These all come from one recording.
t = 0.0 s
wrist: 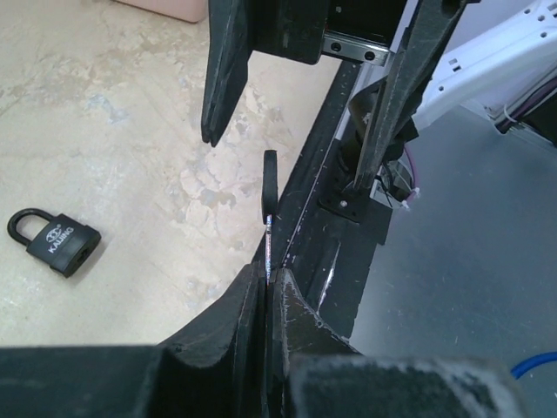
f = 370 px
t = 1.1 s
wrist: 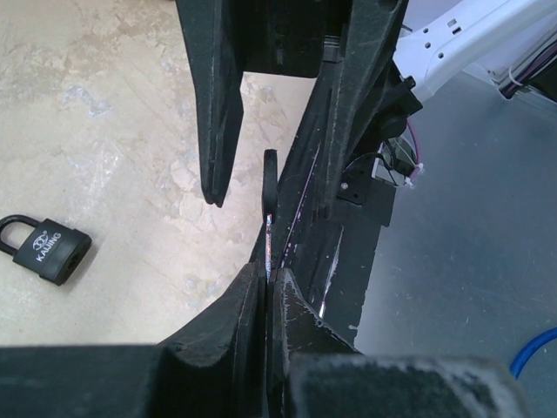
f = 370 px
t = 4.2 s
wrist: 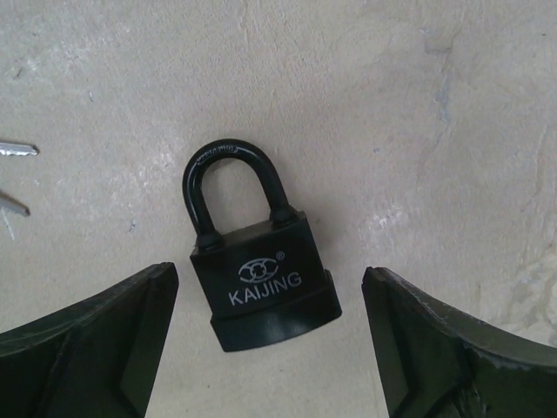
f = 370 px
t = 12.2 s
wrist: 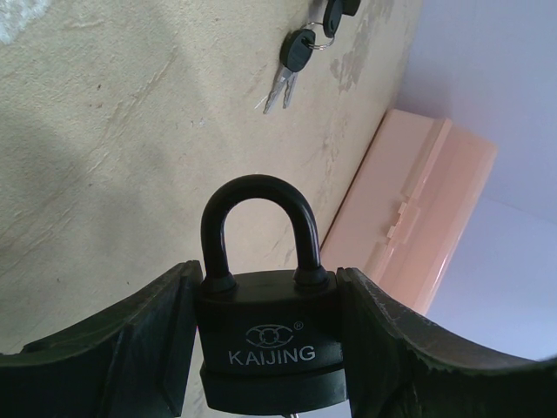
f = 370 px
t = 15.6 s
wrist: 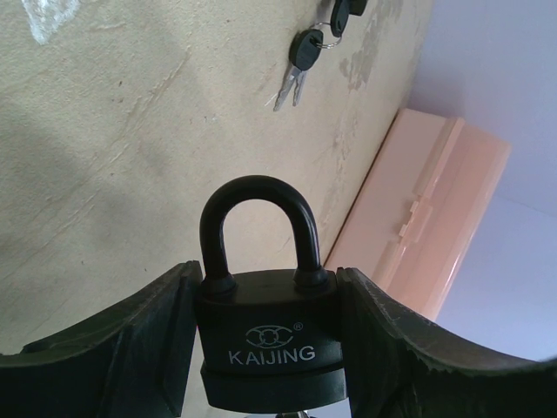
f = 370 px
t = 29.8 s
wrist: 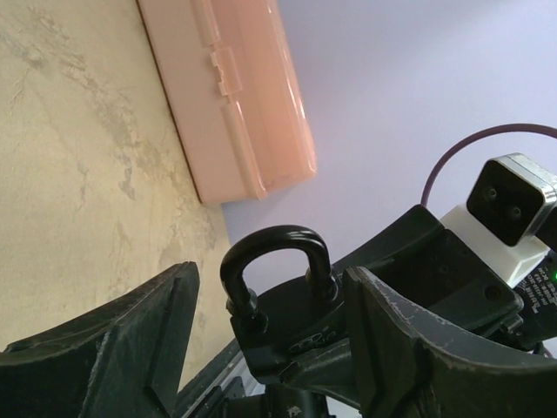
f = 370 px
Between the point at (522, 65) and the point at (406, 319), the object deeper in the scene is the point at (522, 65).
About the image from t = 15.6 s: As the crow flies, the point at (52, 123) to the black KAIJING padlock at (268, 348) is 103 mm.
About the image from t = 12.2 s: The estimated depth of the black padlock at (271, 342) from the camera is 131 mm.
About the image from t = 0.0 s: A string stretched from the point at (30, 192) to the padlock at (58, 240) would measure 85 mm.
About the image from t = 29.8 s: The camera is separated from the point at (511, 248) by 213 mm.
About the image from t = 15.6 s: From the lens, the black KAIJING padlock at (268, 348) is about 131 mm away.
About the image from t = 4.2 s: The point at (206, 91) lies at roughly 160 mm from the camera.
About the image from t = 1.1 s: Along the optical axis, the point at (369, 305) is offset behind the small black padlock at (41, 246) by 82 mm.
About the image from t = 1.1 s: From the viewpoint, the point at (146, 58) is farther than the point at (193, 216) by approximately 72 mm.
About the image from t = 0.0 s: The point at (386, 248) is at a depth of 529 mm.
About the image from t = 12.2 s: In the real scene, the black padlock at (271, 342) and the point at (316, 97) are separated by 240 mm, point to point.
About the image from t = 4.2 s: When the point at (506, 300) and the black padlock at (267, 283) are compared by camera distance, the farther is the point at (506, 300).
